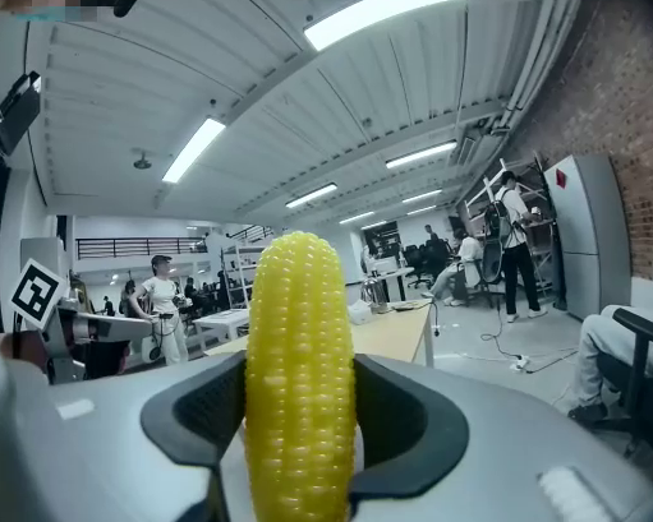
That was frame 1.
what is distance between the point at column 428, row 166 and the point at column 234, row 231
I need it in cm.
Straight line: 529 centimeters.
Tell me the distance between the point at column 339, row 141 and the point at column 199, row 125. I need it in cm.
It comes to 199 centimeters.
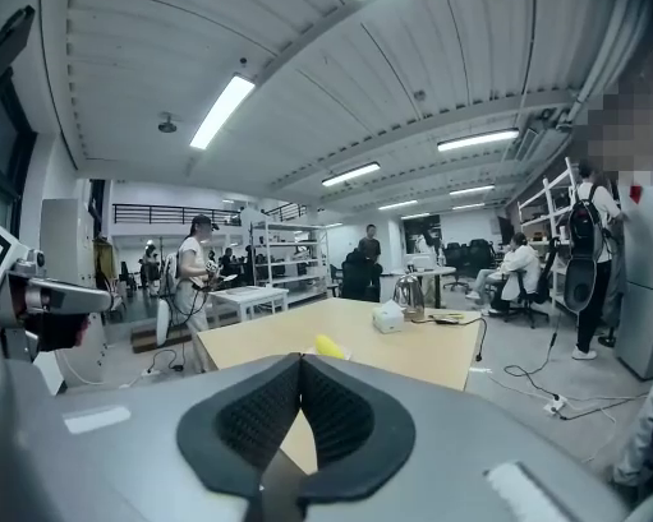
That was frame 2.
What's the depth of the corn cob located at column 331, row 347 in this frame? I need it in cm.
Maybe 57 centimeters.
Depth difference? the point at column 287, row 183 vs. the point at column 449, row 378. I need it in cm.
Estimated 344 centimeters.
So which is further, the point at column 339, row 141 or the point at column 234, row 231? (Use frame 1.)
The point at column 234, row 231 sits farther back.
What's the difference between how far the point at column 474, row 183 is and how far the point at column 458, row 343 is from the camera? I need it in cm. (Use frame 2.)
376 centimeters farther.
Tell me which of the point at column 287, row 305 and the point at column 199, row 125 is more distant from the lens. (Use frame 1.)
That's the point at column 199, row 125.
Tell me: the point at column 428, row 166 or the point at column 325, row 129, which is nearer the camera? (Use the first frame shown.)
The nearer one is the point at column 325, row 129.
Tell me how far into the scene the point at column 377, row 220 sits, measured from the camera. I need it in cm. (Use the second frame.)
The depth is 545 centimeters.
